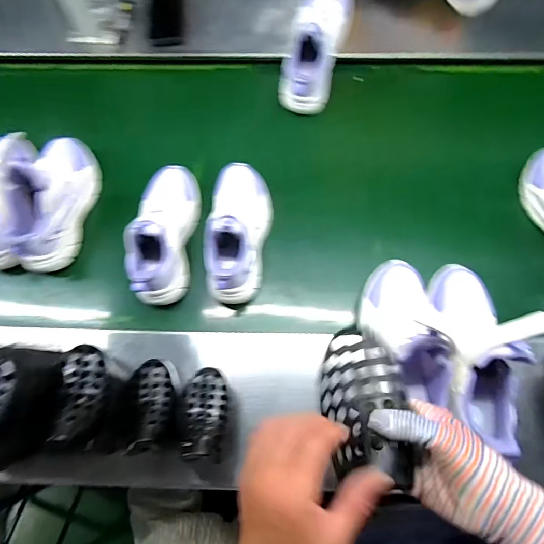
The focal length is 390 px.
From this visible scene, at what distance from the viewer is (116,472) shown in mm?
562

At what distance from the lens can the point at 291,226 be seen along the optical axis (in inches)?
28.79

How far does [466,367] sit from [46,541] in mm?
1380

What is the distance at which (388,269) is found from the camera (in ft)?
2.023

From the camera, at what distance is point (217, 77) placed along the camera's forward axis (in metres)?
0.862

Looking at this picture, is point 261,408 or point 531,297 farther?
point 531,297

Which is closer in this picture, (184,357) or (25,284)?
(184,357)

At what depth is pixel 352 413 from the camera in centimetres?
36.1

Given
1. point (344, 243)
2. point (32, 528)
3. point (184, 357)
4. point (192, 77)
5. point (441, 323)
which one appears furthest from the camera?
point (32, 528)

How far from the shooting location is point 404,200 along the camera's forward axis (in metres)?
0.740

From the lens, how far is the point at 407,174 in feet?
2.495

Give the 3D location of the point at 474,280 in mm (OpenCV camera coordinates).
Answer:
(313, 14, 594)

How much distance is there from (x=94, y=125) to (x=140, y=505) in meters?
0.976

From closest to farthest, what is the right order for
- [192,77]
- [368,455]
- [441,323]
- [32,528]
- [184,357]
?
[368,455] < [441,323] < [184,357] < [192,77] < [32,528]

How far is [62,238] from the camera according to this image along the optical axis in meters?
0.691

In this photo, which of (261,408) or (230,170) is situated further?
(230,170)

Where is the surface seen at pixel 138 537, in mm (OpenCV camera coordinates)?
(-356, 709, 1011)

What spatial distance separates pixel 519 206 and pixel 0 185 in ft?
2.938

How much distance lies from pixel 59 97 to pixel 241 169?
559 mm

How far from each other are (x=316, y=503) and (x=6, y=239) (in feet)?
2.037

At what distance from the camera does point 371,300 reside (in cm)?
61.0

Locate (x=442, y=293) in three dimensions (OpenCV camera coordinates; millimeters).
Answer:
(263, 34, 593)

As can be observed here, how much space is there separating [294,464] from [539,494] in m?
0.194
